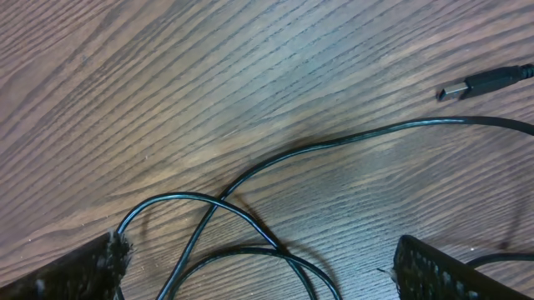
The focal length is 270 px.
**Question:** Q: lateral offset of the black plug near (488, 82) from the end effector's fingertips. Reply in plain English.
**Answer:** The side offset from the fingertips to the black plug near (488, 82) works out to 135 mm to the right.

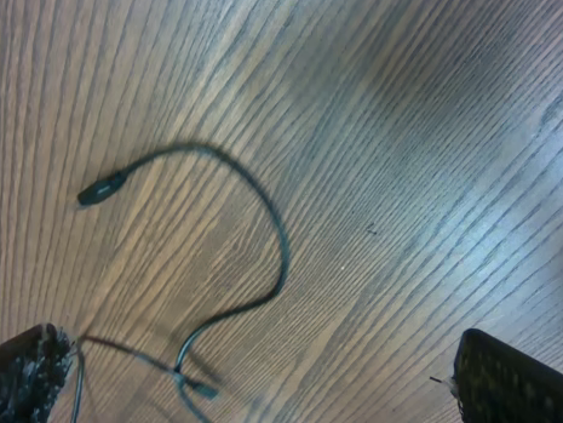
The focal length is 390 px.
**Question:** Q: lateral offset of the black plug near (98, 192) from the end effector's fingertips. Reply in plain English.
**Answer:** The side offset from the fingertips to the black plug near (98, 192) works out to 118 mm to the left.

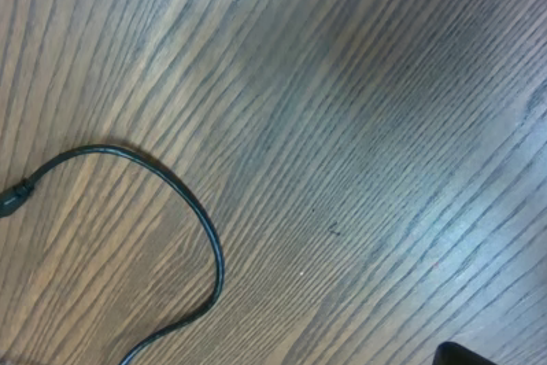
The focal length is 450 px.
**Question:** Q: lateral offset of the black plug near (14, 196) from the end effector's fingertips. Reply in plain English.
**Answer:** The side offset from the fingertips to the black plug near (14, 196) works out to 127 mm to the left.

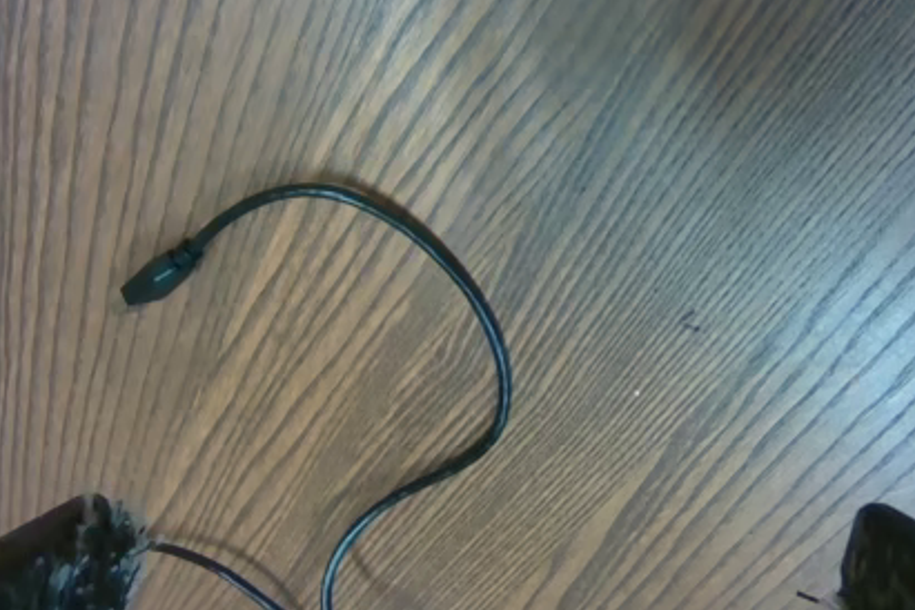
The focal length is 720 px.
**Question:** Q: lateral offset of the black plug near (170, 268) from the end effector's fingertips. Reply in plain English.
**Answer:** The side offset from the fingertips to the black plug near (170, 268) works out to 127 mm to the left.

